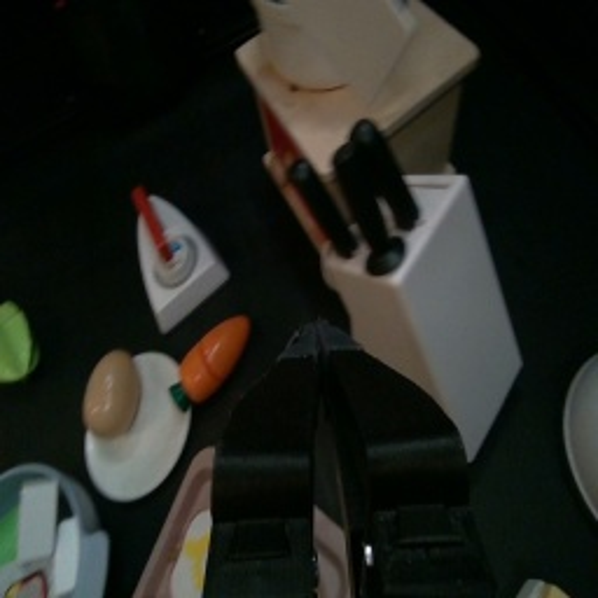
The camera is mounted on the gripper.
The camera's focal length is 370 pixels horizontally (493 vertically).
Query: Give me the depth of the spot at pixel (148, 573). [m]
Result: 0.265
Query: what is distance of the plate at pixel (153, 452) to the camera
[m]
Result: 0.304
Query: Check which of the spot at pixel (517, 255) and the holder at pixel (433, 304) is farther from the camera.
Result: spot at pixel (517, 255)
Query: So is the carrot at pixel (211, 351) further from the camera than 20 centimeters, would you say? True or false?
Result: true
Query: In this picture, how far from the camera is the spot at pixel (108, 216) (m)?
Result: 0.423
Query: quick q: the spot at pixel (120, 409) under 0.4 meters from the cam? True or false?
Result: true
